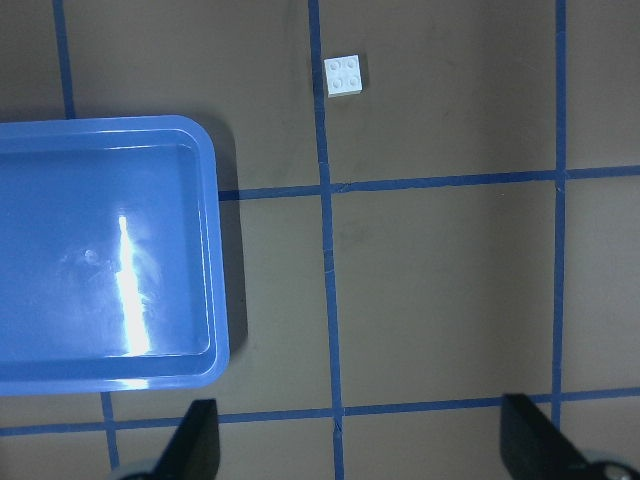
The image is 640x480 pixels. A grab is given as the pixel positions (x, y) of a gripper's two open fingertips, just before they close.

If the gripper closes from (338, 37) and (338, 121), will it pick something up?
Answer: Yes

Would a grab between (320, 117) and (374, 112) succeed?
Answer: No

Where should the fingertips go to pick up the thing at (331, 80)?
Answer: [[315, 82], [369, 74]]

